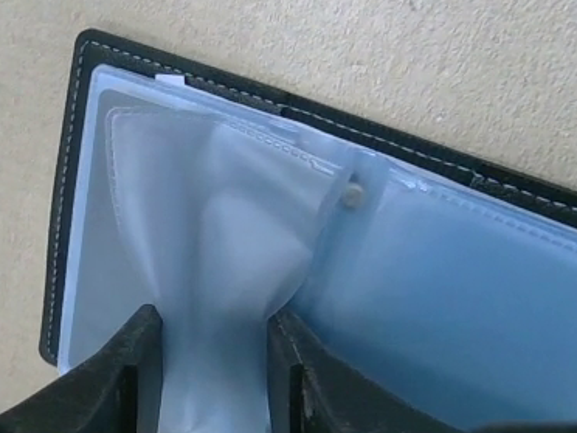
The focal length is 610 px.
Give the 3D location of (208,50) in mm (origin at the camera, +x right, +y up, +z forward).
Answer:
(-19, 39, 144)

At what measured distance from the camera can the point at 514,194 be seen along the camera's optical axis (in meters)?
0.12

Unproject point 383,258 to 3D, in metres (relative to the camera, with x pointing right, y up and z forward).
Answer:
(0.020, -0.009, 0.133)

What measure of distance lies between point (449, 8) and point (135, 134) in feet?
0.24

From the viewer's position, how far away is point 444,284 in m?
0.13

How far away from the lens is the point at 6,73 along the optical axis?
0.17 meters

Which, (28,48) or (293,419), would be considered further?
(28,48)

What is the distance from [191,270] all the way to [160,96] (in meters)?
0.04

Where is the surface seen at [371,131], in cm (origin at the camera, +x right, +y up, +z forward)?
(1.7, 1.8, 13.3)

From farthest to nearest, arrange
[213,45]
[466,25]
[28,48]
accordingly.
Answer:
[28,48] > [213,45] > [466,25]

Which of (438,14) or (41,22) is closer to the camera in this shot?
(438,14)

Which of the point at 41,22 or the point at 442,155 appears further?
the point at 41,22

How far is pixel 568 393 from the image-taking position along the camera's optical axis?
0.12m

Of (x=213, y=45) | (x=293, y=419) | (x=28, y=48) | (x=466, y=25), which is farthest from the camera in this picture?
(x=28, y=48)

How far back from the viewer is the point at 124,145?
145 mm

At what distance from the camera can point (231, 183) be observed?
13.8cm

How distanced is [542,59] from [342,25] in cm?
3.9

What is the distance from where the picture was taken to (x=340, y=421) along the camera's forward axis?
0.08 m

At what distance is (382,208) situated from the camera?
13.2cm

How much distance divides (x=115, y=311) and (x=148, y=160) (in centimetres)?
4.7

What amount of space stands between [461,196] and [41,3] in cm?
11.8

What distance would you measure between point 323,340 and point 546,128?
64mm

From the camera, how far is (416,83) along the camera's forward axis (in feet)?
0.42
